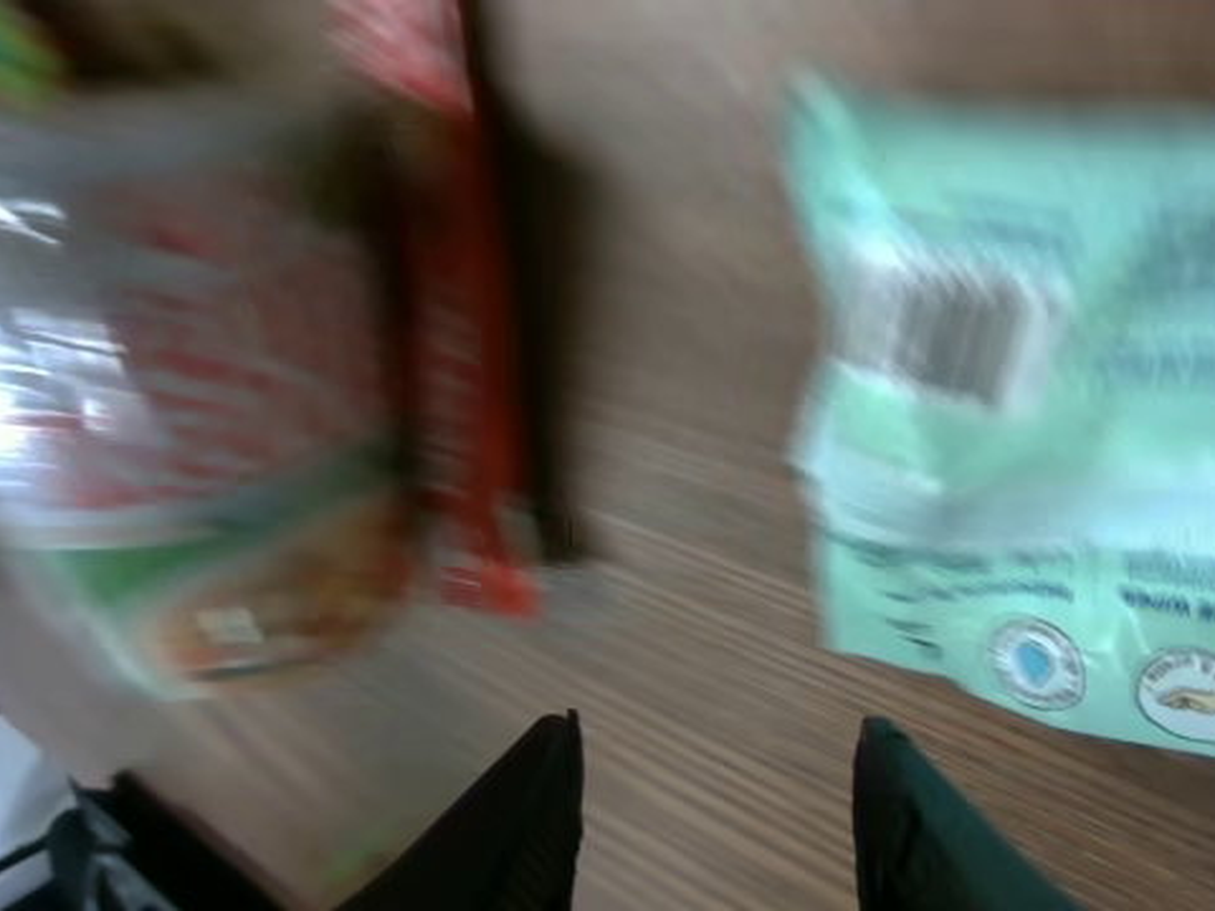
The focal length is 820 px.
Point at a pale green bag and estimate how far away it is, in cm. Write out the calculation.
Pixel: (1165, 446)
Edge pixels: (1155, 742), (1173, 107)
Apparent span = √((1173 - 1155)² + (742 - 107)²) = 635 px
Actual span ≈ 8.7 cm
Distance = focal length × actual span / apparent span = 820 × 8.7 / 635 = 11.2 cm
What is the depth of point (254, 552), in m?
0.148
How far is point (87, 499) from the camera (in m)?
0.133
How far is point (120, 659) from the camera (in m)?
0.158
